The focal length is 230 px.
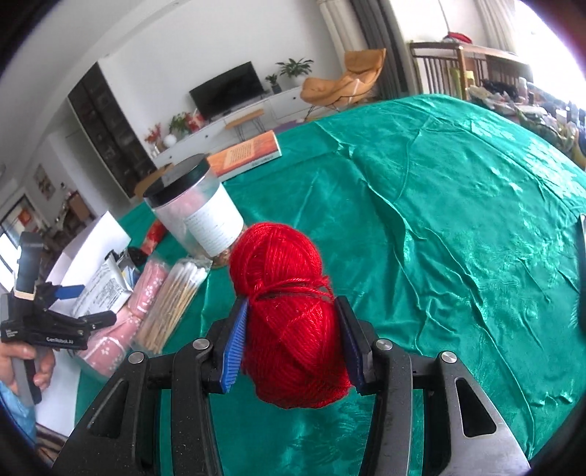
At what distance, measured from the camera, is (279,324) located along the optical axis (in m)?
0.093

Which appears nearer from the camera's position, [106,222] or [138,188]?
[106,222]

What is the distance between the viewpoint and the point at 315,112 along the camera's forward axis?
2.161 meters

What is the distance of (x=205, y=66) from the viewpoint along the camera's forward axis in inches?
80.50

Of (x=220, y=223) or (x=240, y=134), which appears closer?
(x=220, y=223)

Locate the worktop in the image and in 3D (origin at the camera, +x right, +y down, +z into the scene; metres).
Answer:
(458, 220), at (0.173, -0.023, 0.185)

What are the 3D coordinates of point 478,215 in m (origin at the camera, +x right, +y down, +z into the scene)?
(0.200, -0.028, 0.177)

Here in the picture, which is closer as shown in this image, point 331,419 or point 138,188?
point 331,419

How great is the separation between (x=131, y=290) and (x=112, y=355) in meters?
0.092

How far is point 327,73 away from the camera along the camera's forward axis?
2226 millimetres

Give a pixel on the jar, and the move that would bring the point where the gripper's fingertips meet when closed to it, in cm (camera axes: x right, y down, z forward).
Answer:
(198, 216), offset (-9.5, -6.3, 9.0)

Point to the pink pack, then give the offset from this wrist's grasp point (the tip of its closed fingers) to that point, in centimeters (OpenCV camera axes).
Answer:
(147,293), offset (-18.2, 2.8, 11.2)

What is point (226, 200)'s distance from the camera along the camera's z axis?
9.78 inches

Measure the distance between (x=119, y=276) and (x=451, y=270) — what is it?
1.218ft

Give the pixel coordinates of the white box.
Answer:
(95, 242)

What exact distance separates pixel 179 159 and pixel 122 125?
111.1 centimetres

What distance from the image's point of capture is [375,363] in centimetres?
6.8

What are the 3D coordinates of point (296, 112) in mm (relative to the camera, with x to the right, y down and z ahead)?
(81, -1597, 2457)

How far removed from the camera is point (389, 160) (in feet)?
0.970

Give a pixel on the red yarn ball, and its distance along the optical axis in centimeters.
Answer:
[289,315], 9.6 centimeters

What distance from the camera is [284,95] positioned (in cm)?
232.1

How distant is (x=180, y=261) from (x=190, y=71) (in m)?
3.041

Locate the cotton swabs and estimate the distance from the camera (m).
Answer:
[172, 300], 0.223 m
